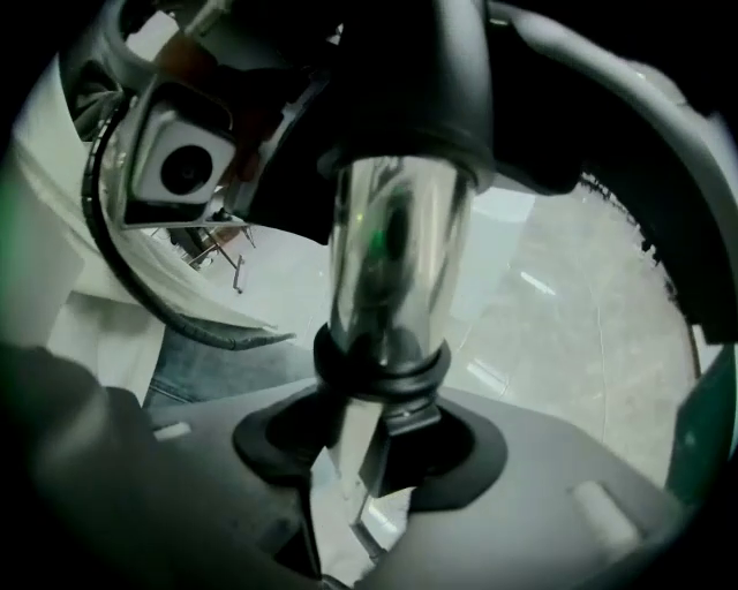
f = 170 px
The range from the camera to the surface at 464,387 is 634 mm.
